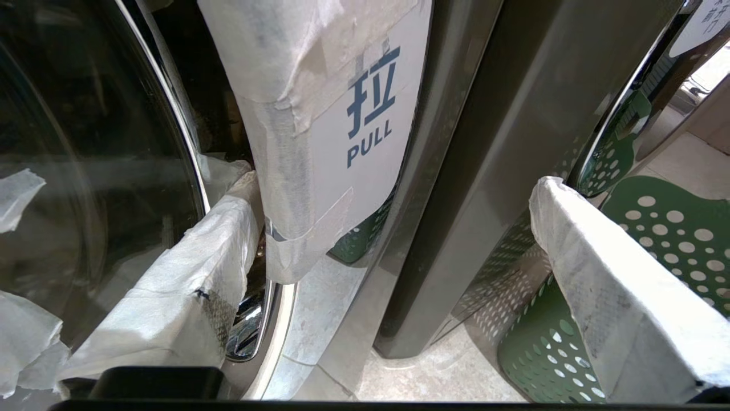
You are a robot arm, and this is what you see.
### Identify whichever of the spot at (449, 125) and the spot at (434, 386) lies farther from the camera.
The spot at (434, 386).

### Identify whichever of the spot at (450, 145) and the spot at (633, 218) lies farther from the camera.
The spot at (633, 218).

### Identify whichever of the spot at (526, 45) and the spot at (555, 104) lies farther from the camera.
The spot at (555, 104).

### Report the point-to-point distance between the spot at (434, 386) and the spot at (450, 145). [centimetres] Don't use digits.
Fifty centimetres.

### Report the depth value at the spot at (191, 277). [centimetres] Don't use digits.
Nine centimetres.

### How far apart, point to point, are the spot at (526, 45) and the spot at (449, 125) in centimetres? Don't use digits.
Six centimetres.

